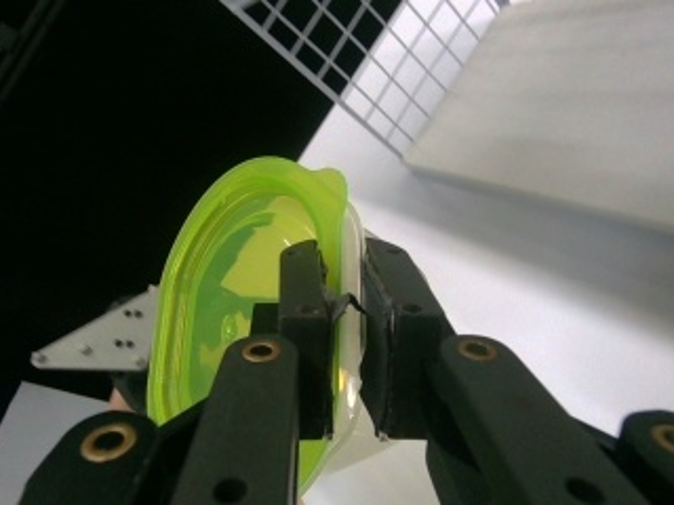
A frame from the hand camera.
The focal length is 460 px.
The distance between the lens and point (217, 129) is one hundred thirteen centimetres.
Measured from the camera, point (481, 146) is thirty-two centimetres away.
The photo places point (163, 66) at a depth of one hundred two centimetres.
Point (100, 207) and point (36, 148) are eighteen centimetres apart.
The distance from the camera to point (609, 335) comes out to twenty-three centimetres.
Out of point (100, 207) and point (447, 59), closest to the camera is point (447, 59).
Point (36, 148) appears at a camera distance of ninety-five centimetres.
